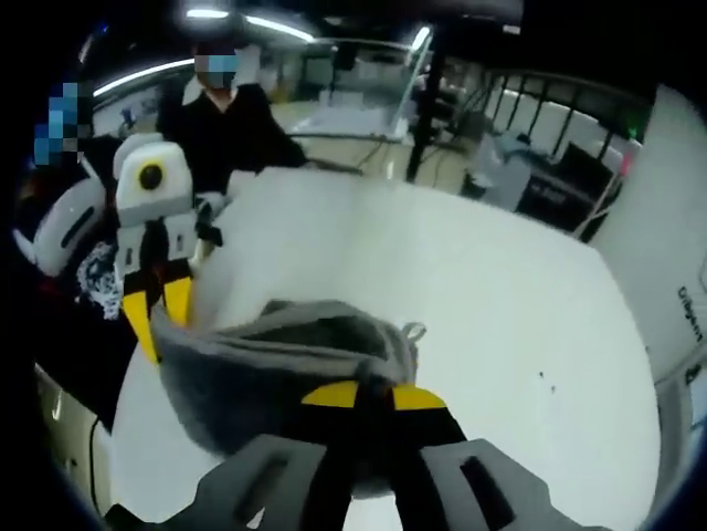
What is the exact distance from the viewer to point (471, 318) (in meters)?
0.320

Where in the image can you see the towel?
(265, 365)

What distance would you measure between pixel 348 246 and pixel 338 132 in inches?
12.04

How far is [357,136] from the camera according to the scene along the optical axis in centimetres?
47.6

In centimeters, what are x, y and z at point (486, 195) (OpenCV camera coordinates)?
(120.4, -82.9, 207.6)

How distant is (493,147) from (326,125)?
2.113 meters

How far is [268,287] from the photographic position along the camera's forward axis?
12.10 inches

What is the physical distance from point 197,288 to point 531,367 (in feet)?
1.697

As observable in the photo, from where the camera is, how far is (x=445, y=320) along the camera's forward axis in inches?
12.28

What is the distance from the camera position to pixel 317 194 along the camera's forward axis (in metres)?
0.482

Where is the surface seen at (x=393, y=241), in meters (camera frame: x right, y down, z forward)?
(0.044, -0.061, 0.408)

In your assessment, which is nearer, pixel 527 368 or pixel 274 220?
pixel 527 368

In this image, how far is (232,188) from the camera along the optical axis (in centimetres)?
50.6

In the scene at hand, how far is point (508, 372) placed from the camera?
265 mm

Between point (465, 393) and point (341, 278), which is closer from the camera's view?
point (465, 393)

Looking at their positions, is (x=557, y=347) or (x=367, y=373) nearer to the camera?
(x=367, y=373)

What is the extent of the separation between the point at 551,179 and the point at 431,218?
1894mm

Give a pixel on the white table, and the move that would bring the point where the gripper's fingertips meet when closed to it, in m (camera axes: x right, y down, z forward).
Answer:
(464,288), offset (0.144, -0.036, 0.230)

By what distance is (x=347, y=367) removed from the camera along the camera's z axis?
122mm
